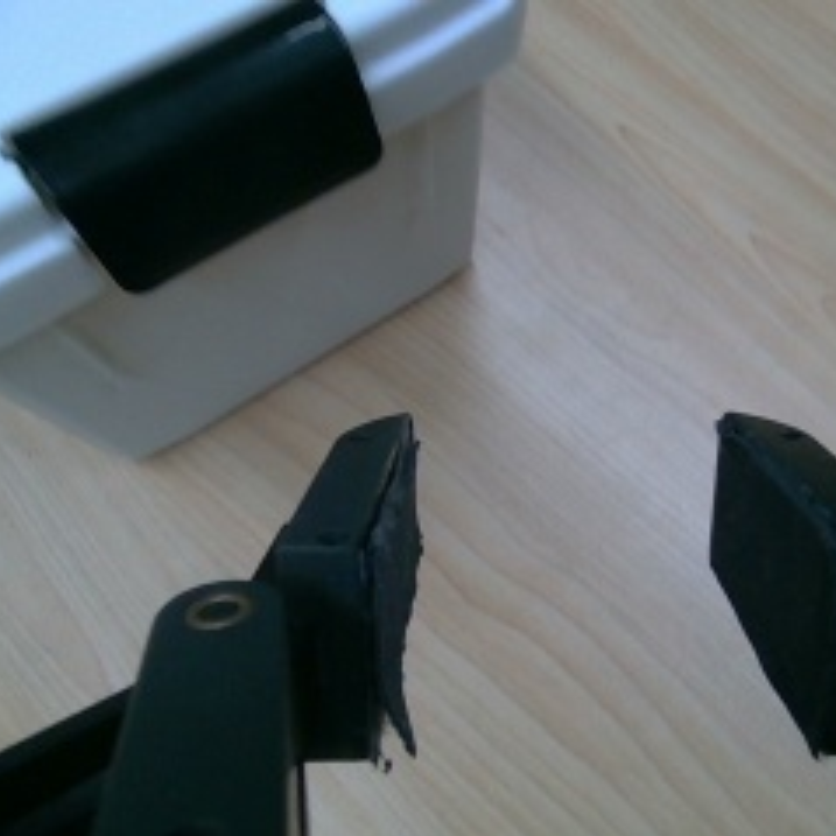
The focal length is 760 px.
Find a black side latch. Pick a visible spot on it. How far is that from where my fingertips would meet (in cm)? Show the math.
Where the fingertips would meet: pixel (562, 463), depth ≈ 11.2 cm
Black side latch: pixel (176, 162), depth ≈ 15.2 cm
Forward = object depth - fingertip depth = 15.2 - 11.2 = 4.0 cm
Right of the fingertips ≈ -7.4 cm
Down from the fingertips ≈ -5.8 cm
Total distance = √(forward² + right² + down²) = √(4.0² + (-7.4)² + (-5.8)²) = 10.2 cm
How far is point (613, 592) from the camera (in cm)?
26.4
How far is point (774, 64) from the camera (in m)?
0.342
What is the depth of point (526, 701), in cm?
25.1
